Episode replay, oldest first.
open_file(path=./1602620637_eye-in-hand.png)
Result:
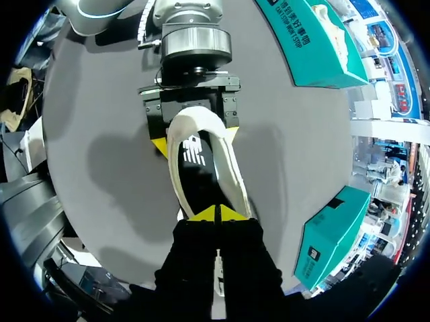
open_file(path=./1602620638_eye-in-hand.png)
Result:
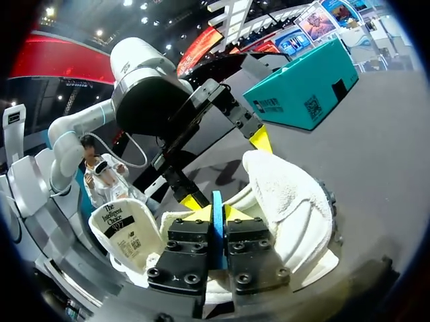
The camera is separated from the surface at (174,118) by 6.1 inches.
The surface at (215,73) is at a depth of 89.3 inches.
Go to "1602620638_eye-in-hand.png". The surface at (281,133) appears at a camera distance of 14.7 inches.
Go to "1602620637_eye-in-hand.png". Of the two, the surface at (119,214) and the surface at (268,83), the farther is the surface at (268,83).
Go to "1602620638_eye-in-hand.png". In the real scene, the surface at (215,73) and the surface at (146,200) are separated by 89.5 inches, point to point.
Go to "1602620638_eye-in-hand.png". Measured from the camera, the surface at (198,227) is 3.0 inches away.
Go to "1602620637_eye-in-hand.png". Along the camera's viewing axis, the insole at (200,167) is 7.7 inches out.
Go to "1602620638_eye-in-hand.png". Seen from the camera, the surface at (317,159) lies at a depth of 7.7 inches.
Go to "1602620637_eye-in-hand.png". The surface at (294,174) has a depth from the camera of 11.9 inches.
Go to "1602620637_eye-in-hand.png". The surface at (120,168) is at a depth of 8.0 inches.
